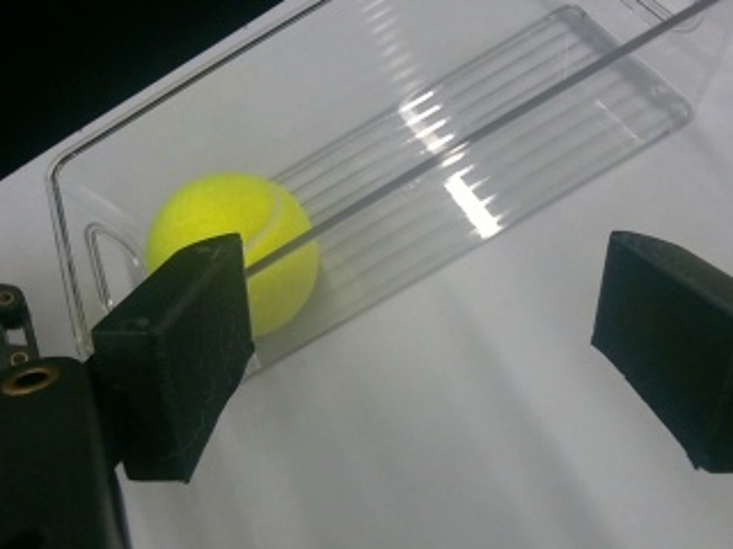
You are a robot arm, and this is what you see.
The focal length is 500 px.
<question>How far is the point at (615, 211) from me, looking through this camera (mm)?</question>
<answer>208</answer>
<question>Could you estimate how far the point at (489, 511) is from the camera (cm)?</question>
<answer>17.9</answer>
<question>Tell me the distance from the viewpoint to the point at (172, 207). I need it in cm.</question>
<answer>19.2</answer>
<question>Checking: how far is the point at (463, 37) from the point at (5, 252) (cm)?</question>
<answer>29.5</answer>
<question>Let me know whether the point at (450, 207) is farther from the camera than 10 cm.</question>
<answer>Yes</answer>
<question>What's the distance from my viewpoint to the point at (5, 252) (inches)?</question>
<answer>12.1</answer>
